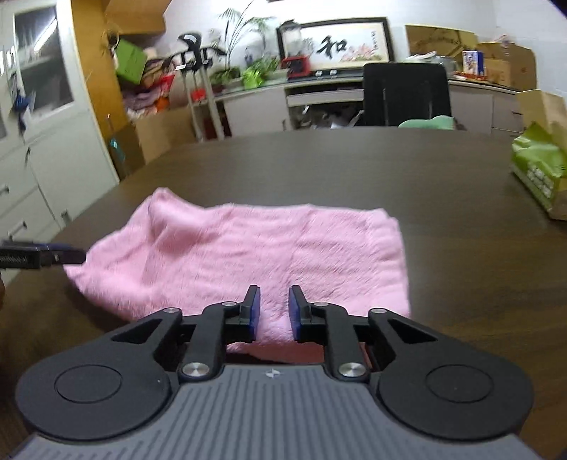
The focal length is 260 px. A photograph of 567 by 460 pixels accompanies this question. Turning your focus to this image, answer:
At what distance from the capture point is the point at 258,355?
0.127 meters

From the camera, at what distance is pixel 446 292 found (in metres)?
0.161

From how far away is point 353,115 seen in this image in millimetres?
1589

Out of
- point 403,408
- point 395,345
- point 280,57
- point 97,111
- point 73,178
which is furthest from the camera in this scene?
point 280,57

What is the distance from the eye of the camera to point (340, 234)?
214 millimetres

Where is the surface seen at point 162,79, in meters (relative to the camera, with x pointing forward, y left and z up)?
(1.846, 0.986, 1.311)

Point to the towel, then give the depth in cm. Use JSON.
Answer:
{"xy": [248, 248], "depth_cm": 19.3}

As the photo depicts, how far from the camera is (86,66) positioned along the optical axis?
118.6 centimetres

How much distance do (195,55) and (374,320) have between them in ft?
5.317

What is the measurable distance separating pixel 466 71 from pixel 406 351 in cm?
197.0

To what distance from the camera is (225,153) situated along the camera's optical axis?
1.742 ft

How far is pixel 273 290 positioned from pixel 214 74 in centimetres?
200.2

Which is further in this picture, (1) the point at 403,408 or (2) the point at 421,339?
(2) the point at 421,339

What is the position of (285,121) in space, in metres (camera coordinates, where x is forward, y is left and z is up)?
(1.540, -0.052, 0.682)

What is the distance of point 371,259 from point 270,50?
2.132 meters

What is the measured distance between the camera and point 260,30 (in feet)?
5.322

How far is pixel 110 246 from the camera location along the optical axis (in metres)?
0.217

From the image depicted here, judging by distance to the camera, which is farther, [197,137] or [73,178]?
[197,137]

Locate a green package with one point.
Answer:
(539, 170)
